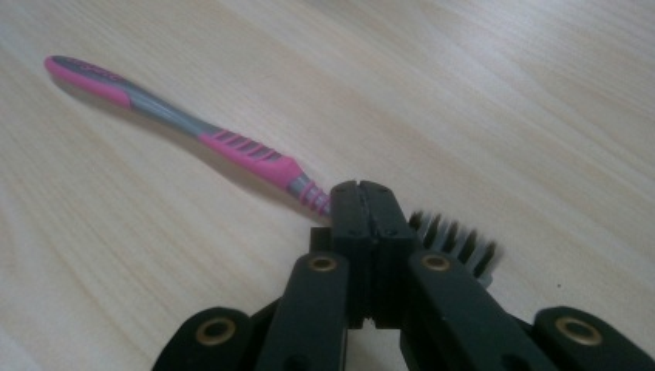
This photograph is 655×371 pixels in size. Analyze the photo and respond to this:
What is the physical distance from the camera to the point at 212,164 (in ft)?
0.408

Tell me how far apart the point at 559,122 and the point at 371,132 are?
7.9 centimetres

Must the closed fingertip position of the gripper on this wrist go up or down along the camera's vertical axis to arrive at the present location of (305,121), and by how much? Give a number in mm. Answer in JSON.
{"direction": "up", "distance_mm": 32}

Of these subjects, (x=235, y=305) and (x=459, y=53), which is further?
(x=459, y=53)

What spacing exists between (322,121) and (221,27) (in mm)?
68

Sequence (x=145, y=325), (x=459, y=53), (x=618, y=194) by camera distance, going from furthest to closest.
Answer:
1. (x=459, y=53)
2. (x=618, y=194)
3. (x=145, y=325)

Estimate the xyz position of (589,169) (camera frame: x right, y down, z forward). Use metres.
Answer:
(0.102, -0.006, 0.130)

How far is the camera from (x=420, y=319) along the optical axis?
0.063 m

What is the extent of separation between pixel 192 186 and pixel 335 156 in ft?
0.175

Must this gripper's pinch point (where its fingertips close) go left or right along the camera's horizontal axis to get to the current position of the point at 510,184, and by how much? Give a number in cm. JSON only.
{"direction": "right", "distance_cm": 6.0}

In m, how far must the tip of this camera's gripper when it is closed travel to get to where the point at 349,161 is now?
0.021

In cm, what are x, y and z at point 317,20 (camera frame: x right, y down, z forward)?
(-0.4, -7.7, 15.6)

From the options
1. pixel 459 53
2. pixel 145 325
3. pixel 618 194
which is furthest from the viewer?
pixel 459 53

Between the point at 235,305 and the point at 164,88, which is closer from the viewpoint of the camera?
the point at 235,305

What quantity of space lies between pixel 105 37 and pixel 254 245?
0.117 metres

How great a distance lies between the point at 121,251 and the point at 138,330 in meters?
0.026

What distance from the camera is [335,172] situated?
12.5 cm

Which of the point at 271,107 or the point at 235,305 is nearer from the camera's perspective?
the point at 235,305

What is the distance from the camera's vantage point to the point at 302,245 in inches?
4.48

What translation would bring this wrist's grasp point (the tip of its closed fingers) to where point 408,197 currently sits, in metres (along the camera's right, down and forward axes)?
(0.021, -0.002, 0.010)

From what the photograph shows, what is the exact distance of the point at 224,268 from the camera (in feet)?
0.360

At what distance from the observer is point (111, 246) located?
11.1 centimetres

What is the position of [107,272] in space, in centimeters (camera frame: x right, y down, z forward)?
(-7.1, 2.8, 10.7)

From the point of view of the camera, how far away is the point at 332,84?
0.141 metres

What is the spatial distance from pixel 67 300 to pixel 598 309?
17.0cm

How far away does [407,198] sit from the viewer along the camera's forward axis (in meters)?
0.122

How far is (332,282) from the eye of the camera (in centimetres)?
6.4
